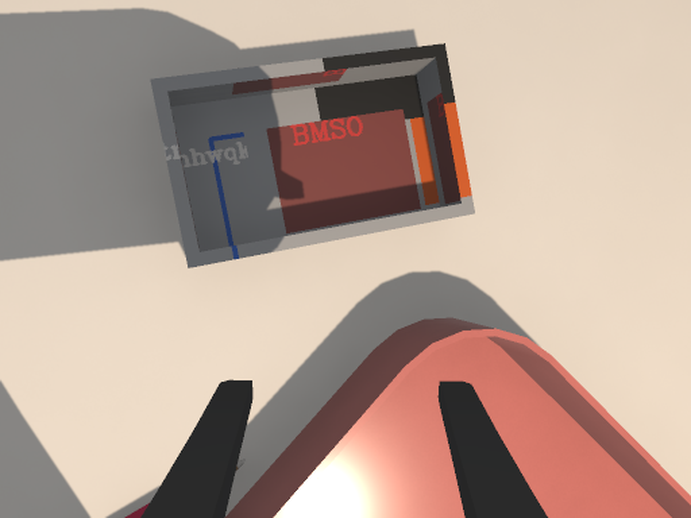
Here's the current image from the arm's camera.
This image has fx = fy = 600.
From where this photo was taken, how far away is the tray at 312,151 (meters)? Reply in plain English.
Along the camera's viewing axis, the tray at 312,151 is 0.219m out.
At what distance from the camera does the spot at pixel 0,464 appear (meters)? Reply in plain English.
In this image, the depth of the spot at pixel 0,464 is roughly 0.199m.
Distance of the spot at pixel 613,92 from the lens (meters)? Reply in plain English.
In camera coordinates, the spot at pixel 613,92 has a depth of 0.251m.
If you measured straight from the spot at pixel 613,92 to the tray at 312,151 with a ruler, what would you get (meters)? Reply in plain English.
From the spot at pixel 613,92 to the tray at 312,151 it is 0.132m.
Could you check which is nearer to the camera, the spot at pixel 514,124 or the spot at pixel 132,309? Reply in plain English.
Comparing the spot at pixel 514,124 with the spot at pixel 132,309, the nearer to the camera is the spot at pixel 132,309.
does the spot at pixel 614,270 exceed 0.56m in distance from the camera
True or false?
false
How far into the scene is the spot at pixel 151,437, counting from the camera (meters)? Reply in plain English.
By my estimate, the spot at pixel 151,437 is 0.210m from the camera.
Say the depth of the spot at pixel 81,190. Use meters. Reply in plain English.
From where the picture was taken, the spot at pixel 81,190 is about 0.205m away.
